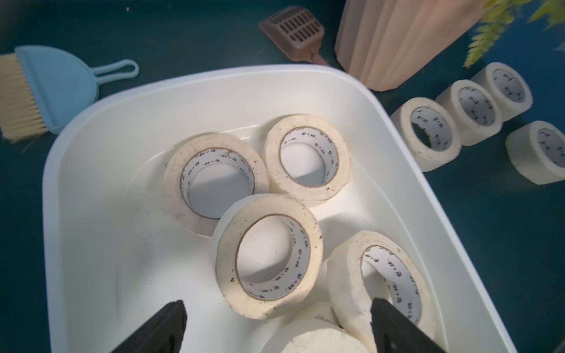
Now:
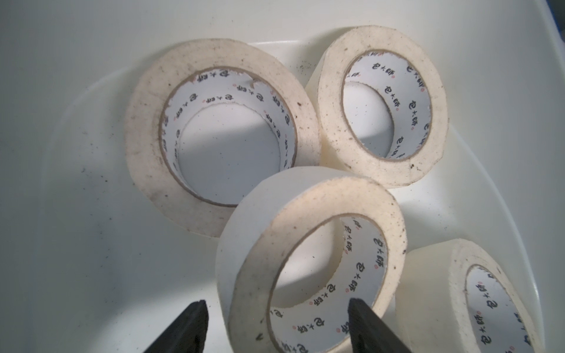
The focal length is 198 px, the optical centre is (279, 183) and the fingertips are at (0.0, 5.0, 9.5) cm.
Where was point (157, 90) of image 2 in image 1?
[179, 163]
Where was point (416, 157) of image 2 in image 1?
[330, 183]
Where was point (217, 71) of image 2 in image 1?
[209, 150]
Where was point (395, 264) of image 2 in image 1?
[316, 245]
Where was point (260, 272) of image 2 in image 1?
[230, 242]
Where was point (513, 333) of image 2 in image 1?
[411, 290]
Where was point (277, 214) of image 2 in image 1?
[235, 214]
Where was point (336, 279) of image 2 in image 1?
[289, 263]
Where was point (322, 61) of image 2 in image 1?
[267, 137]
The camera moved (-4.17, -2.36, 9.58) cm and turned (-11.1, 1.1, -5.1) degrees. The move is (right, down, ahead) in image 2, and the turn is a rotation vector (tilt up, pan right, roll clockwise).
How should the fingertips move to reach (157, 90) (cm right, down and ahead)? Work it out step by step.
In image 1: (179, 163)
Lens distortion: small, but non-square pixels can throw off triangulation
Depth ≈ 10.9 cm
Right of the camera ≈ -6.8 cm
Down from the camera ≈ -4.8 cm
From the fingertips = (right, down, depth) - fingertips = (-6.8, -4.8, 10.9) - (0.0, 5.0, 9.5) = (-6.8, -9.8, 1.4) cm
Would the fingertips close on that exact spot? no
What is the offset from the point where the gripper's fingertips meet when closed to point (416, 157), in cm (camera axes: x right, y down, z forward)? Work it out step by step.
In image 1: (330, 183)
Lens distortion: small
Without the rotation = (330, 183) rotated by (11.1, -1.1, 5.1) degrees = (328, 149)
Disparity in x = 328 - 416 = -88 px
Pixels from centre = 328 - 279 = 49 px
Depth = (focal length × move right - pixels from centre × move ahead) / disparity = (198 × (-4.17) - 49 × 9.58) / (-88) = (-825.66 - 469.42) / (-88) = -1295.08 / (-88) = 14.7 cm
Right of the camera = (x - centre x) × depth / focal length = (416 - 279) × 14.7 / 198 = 10.2 cm
Down from the camera = (y - centre y) × depth / focal length = (157 - 183) × 14.7 / 198 = -1.9 cm
From the fingertips = (right, down, depth) - fingertips = (10.2, -1.9, 14.7) - (0.0, 5.0, 9.5) = (10.2, -6.9, 5.2) cm
Would the fingertips close on that exact spot? no
